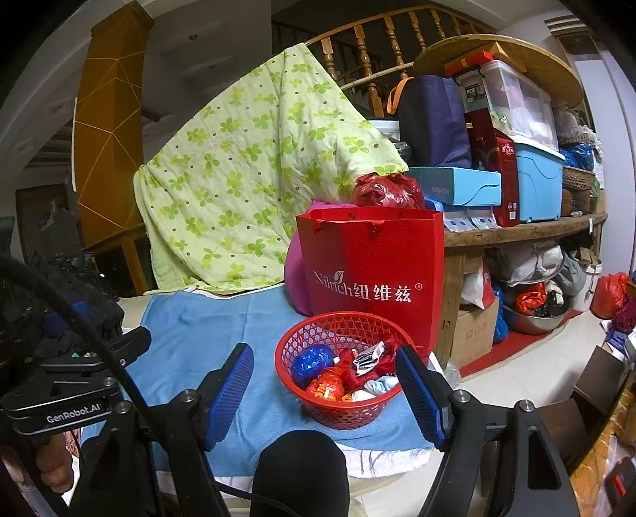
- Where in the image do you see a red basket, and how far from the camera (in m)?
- 338,381, 0.391 m
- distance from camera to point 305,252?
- Roughly 0.619 m from the viewpoint.
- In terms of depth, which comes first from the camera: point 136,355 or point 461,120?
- It looks like point 136,355 is nearer.
